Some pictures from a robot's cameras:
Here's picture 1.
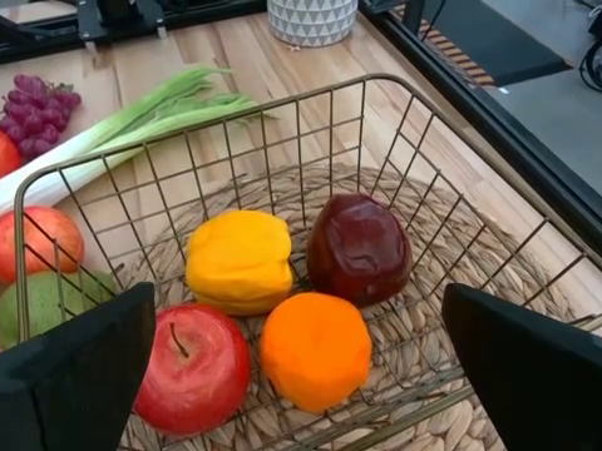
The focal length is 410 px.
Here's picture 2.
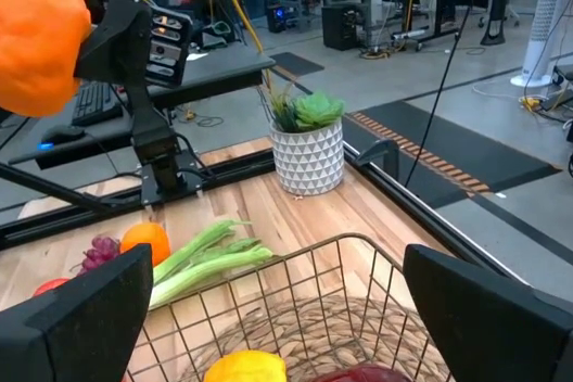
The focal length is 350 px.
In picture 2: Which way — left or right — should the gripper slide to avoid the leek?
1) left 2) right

2) right

